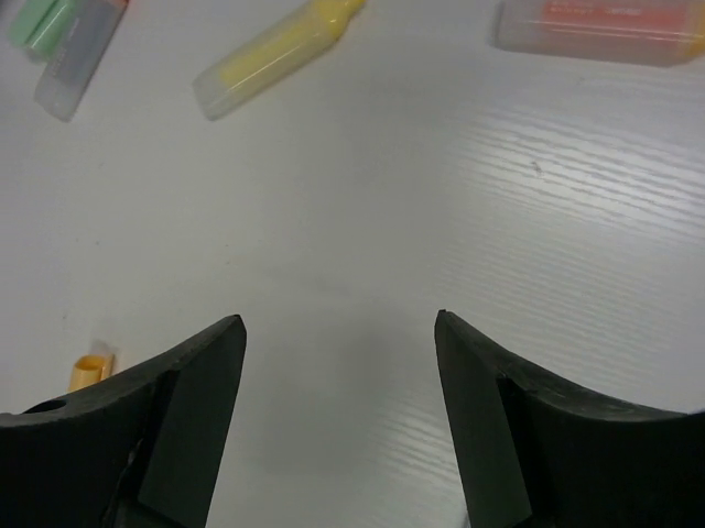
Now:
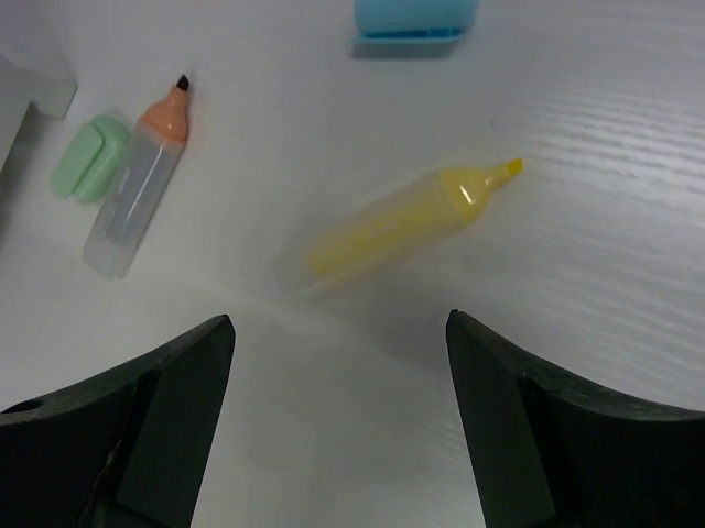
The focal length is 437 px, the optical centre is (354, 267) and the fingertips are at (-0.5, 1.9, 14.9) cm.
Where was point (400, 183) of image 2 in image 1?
[287, 16]
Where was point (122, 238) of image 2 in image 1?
[72, 78]
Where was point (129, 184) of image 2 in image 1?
[78, 29]
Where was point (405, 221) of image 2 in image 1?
[289, 38]
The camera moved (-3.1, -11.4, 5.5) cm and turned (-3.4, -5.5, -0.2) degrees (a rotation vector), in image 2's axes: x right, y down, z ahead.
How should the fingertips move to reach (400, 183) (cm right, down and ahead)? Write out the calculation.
Same point in image 1: (287, 16)
Lens distortion: small
With the camera's turn undone = (287, 16) rotated by (3.4, 5.5, 0.2) degrees = (329, -17)
Disparity in y = -17 − 183 = -200 px
Pixels from centre = -17 − 267 = -284 px
Depth = (focal length × move down − pixels from centre × move ahead) / disparity = (437 × (-11.4) − (-284) × 5.5) / (-200) = (-4981.8 − (-1562)) / (-200) = -3419.8 / (-200) = 17.1 cm
Right of the camera = (x − centre x) × depth / focal length = (400 − 354) × 17.1 / 437 = 1.8 cm
Down from the camera = (y − centre y) × depth / focal length = (183 − 267) × 17.1 / 437 = -3.3 cm
From the fingertips = (right, down, depth) − fingertips = (1.8, -3.3, 17.1) − (-0.5, 1.9, 14.9) = (2.3, -5.2, 2.2) cm
Is that point where the fingertips would close? no
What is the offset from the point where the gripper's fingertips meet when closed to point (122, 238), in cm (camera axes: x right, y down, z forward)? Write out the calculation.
Same point in image 1: (72, 78)
Lens distortion: small
With the camera's turn undone = (72, 78) rotated by (3.4, 5.5, 0.2) degrees = (122, 57)
Disparity in y = 57 − 238 = -181 px
Pixels from centre = 57 − 267 = -210 px
Depth = (focal length × move down − pixels from centre × move ahead) / disparity = (437 × (-11.4) − (-210) × 5.5) / (-181) = (-4981.8 − (-1155)) / (-181) = -3826.8 / (-181) = 21.1 cm
Right of the camera = (x − centre x) × depth / focal length = (122 − 354) × 21.1 / 437 = -11.2 cm
Down from the camera = (y − centre y) × depth / focal length = (238 − 267) × 21.1 / 437 = -1.4 cm
From the fingertips = (right, down, depth) − fingertips = (-11.2, -1.4, 21.1) − (-0.5, 1.9, 14.9) = (-10.7, -3.3, 6.2) cm
Is that point where the fingertips would close? no
